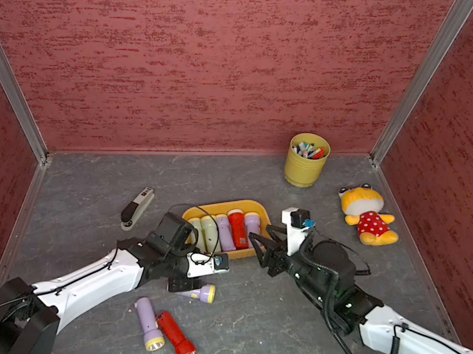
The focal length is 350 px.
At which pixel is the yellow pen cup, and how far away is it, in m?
(306, 161), 1.034 m
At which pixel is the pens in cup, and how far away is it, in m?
(309, 151), 1.099 m
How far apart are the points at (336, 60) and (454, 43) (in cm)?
28.7
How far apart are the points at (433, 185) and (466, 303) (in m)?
0.318
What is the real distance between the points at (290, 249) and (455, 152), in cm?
55.7
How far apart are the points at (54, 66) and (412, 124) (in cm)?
109.2
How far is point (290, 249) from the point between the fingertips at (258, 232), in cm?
9.7
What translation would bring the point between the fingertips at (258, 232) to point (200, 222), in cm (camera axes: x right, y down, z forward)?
-13.0, -0.3, 19.9
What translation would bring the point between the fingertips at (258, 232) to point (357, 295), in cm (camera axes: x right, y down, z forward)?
15.1, 9.4, -16.4
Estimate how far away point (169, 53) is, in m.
0.967
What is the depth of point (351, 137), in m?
1.216
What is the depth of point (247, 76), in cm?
101.6
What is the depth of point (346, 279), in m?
0.591
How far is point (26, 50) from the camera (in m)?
0.965
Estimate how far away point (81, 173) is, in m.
1.182
